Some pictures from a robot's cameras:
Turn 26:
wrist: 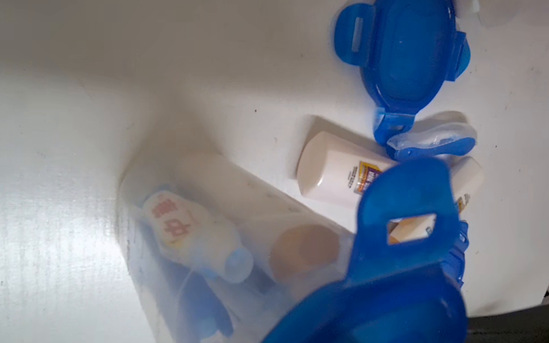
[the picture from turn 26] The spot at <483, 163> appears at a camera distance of 14 inches.
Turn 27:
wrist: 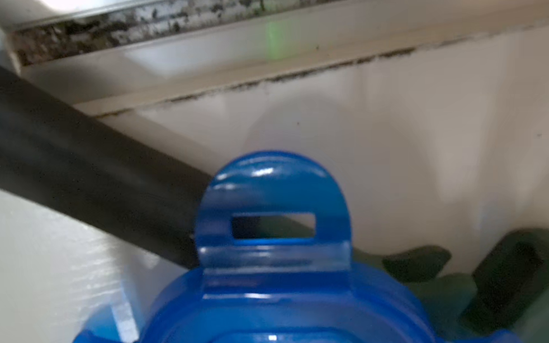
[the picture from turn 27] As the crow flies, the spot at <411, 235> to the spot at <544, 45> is 2 inches.
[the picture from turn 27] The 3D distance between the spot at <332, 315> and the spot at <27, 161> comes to 3 inches.
